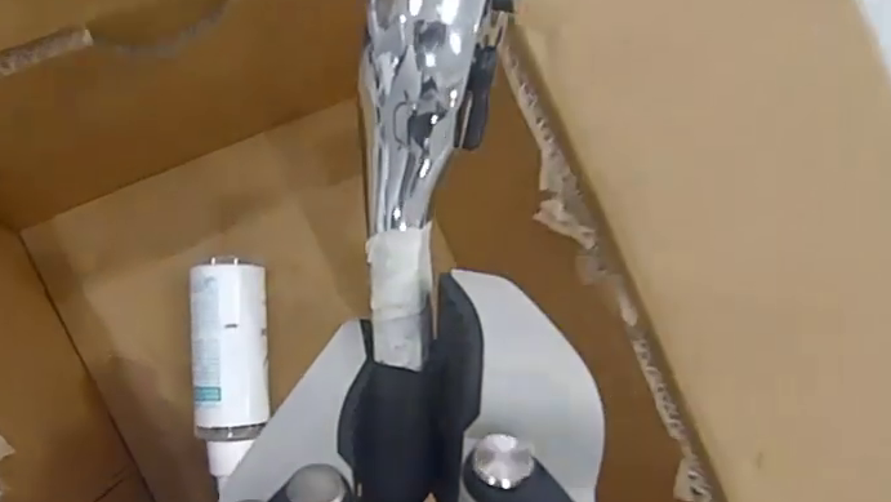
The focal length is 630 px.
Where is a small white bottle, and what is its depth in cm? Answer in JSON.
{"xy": [225, 350], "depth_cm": 31.5}
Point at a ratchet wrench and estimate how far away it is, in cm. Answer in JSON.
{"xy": [436, 38], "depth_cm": 10.1}
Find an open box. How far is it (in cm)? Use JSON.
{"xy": [714, 125], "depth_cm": 23.7}
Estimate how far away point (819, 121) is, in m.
0.238
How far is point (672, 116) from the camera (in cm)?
23.7
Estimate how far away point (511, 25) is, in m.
0.234
